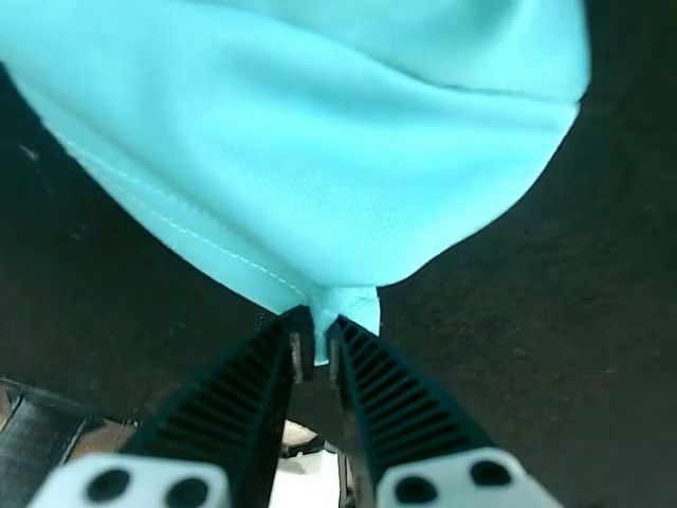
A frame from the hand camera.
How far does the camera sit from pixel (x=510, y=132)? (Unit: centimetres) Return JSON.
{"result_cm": 12.7}
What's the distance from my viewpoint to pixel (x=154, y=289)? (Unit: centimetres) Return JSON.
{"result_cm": 19.7}
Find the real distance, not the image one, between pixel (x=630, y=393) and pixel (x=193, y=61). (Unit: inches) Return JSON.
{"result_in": 8.3}
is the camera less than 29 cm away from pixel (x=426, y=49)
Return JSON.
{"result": true}
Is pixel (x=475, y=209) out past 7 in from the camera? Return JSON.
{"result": false}
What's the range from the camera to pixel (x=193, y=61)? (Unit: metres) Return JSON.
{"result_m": 0.120}
